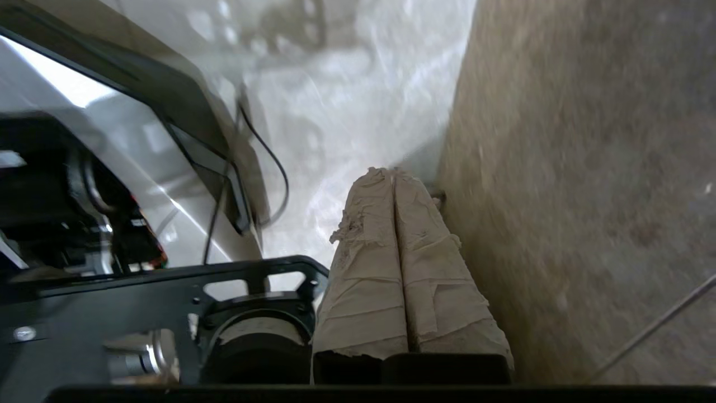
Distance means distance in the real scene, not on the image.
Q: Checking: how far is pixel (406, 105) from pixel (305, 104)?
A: 198 mm
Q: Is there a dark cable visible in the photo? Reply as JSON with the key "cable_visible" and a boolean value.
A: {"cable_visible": true}
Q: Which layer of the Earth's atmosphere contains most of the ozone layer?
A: The stratosphere
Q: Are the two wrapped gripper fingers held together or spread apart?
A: The two fingers are held close together.
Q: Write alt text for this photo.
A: A wrist-camera view of a gripper with tape-wrapped fingers beside a brown surface, above a shiny pale floor.
